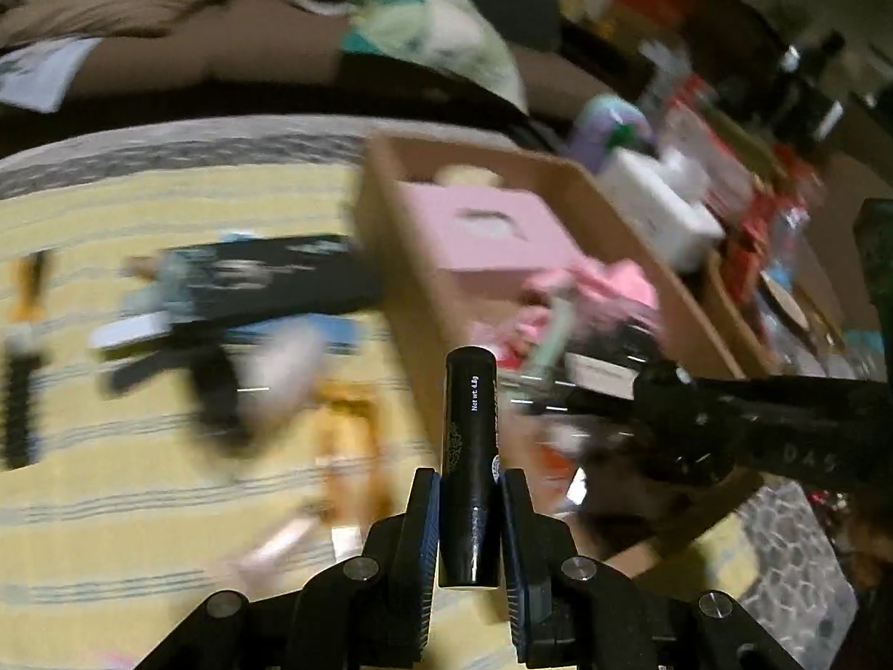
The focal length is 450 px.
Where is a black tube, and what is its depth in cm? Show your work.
Pixel: (470, 452)
Edges: (442, 467), (499, 467)
Size in the image = 499 - 442 = 57 px
Actual size: about 1.5 cm
Depth = focal length * actual size / size in the image = 450 * 1.5 / 57 = 11.8 cm
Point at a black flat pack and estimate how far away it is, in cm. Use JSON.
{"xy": [260, 278], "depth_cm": 28.1}
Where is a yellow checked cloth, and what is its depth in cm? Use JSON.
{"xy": [107, 555], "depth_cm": 16.7}
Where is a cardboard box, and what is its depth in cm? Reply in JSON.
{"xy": [391, 249], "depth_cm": 29.6}
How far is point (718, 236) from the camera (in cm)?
51.0
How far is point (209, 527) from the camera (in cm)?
20.3
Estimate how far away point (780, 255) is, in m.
0.504
